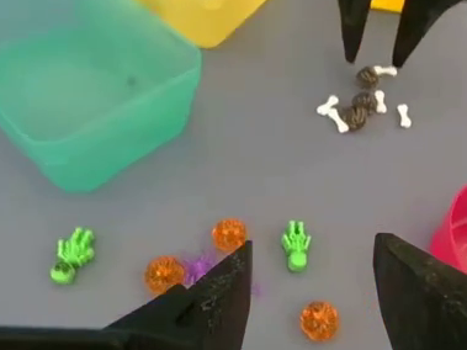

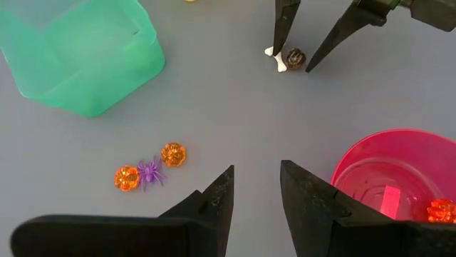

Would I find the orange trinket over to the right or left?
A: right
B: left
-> B
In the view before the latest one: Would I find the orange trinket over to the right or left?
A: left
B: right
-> B
